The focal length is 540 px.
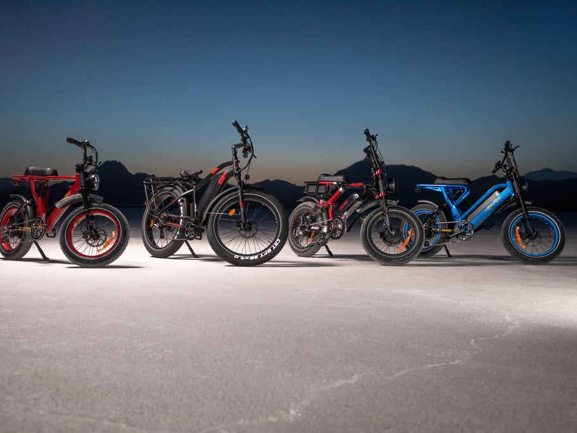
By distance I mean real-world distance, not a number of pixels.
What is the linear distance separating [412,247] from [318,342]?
4129 mm

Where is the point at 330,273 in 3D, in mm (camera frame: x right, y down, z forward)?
(492, 662, 6270)

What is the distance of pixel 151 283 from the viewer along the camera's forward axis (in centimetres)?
535

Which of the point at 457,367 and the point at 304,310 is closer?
the point at 457,367

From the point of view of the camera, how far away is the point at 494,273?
20.6ft

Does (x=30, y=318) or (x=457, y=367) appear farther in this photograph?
(x=30, y=318)

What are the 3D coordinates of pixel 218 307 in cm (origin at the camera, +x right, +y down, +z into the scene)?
(-54, 71, 417)

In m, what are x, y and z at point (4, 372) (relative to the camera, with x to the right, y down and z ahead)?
(-1.35, 0.74, 2.56)

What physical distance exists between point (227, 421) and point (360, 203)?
5.99m

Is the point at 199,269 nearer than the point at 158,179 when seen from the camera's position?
Yes

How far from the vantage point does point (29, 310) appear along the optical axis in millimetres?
3999

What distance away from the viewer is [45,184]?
286 inches

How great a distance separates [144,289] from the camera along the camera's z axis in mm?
4996

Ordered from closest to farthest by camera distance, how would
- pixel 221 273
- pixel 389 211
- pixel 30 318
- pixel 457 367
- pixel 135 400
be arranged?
pixel 135 400 → pixel 457 367 → pixel 30 318 → pixel 221 273 → pixel 389 211

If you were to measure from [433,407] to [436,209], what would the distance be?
20.1 ft

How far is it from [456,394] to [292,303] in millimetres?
2173

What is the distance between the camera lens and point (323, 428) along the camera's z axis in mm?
1993

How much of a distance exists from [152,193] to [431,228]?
13.6 ft

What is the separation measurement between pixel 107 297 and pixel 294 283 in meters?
1.83

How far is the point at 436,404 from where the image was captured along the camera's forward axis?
2.23 m

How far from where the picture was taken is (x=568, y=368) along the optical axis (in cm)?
272

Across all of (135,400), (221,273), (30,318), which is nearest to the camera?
(135,400)

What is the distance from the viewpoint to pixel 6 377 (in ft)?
8.16
